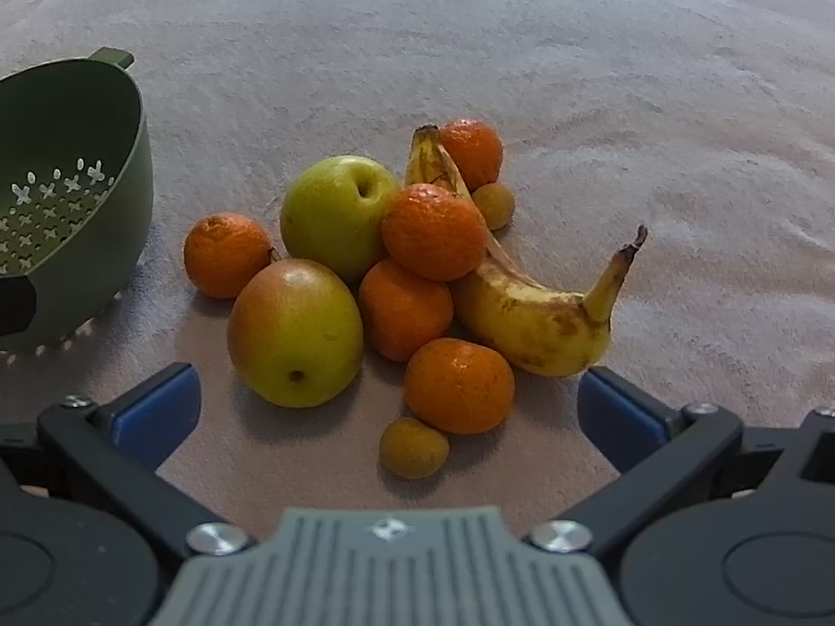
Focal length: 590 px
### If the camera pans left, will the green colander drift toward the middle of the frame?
yes

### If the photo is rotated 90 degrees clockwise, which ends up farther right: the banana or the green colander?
the green colander

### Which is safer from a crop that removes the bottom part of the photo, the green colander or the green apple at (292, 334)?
the green colander

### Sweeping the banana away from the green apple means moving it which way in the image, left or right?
right

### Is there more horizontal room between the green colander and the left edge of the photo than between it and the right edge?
no

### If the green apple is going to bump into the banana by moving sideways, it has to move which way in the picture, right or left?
right

